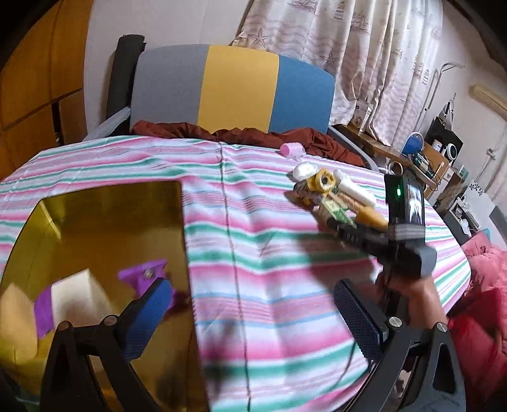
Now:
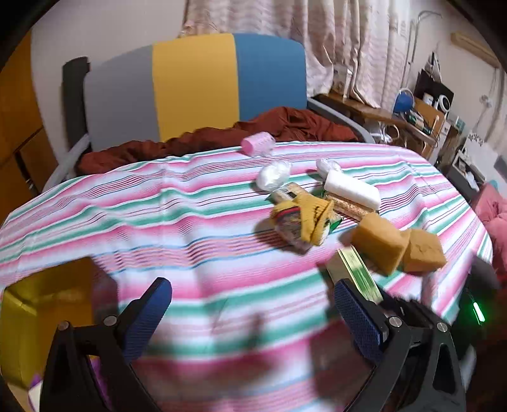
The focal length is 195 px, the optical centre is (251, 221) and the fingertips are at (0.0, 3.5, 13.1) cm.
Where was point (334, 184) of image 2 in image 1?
[345, 185]
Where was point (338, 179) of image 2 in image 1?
[348, 183]
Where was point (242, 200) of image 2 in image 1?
[281, 182]
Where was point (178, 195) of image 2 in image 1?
[236, 167]
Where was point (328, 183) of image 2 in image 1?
[341, 184]
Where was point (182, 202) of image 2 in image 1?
[240, 172]
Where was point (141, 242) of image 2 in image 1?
[208, 189]
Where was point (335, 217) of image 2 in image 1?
[344, 205]
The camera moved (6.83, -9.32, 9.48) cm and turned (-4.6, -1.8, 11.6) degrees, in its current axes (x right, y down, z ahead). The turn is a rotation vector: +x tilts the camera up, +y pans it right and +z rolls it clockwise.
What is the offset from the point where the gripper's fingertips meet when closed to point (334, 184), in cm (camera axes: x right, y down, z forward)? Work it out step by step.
Same point in image 1: (345, 185)
Lens distortion: too large to triangulate
Depth ≈ 27.7 cm
Right of the camera ≈ 12.7 cm
Down from the camera ≈ -5.8 cm
Offset = (right, down, depth) - fingertips = (12.7, -5.8, 27.7) - (0.0, 3.5, 13.1) = (12.7, -9.3, 14.6) cm
Would closing now pinch that exact spot? no
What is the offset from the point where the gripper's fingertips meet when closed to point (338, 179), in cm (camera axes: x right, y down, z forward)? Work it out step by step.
Same point in image 1: (348, 183)
Lens distortion: too large to triangulate
Depth ≈ 28.5 cm
Right of the camera ≈ 13.9 cm
Down from the camera ≈ -6.8 cm
Offset = (right, down, depth) - fingertips = (13.9, -6.8, 28.5) - (0.0, 3.5, 13.1) = (13.9, -10.3, 15.4) cm
Would closing now pinch that exact spot? no
